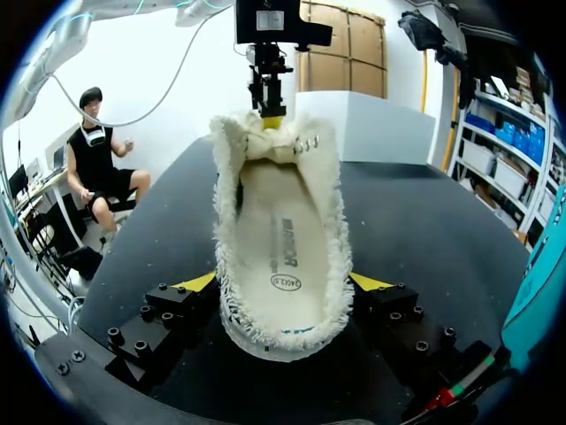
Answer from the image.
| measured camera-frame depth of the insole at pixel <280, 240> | 127 mm |
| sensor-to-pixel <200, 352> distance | 80 mm |
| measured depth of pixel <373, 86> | 1199 mm |
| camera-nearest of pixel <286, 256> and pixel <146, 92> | pixel <286, 256> |
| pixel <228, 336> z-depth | 92 mm |
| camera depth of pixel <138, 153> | 1311 mm |
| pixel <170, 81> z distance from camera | 1035 mm |
